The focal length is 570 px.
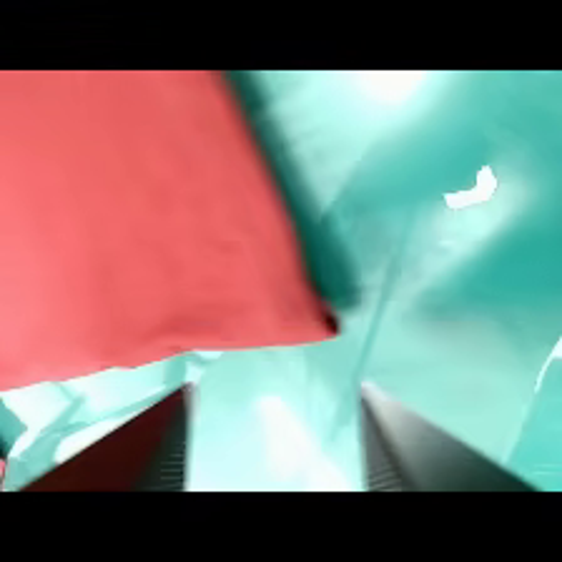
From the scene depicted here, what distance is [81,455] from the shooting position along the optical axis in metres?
0.119

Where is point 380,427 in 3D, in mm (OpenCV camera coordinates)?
(33, 28, 138)

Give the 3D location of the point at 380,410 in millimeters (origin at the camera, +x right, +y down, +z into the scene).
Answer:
(34, 24, 142)

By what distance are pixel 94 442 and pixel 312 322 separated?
8.9 centimetres

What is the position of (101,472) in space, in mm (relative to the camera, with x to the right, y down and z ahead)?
(-27, 31, 111)

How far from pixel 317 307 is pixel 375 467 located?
0.197 ft

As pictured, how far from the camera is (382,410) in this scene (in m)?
0.141

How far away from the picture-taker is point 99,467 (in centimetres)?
11.3

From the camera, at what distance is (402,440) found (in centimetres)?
12.5

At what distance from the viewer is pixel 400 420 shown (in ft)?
0.444

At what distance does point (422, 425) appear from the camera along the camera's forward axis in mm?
132

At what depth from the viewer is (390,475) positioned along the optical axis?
5.27 inches

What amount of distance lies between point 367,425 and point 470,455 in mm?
36

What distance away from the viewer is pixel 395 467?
12.9cm

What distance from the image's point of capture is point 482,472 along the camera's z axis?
0.355 feet

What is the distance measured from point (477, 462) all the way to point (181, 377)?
0.164 meters
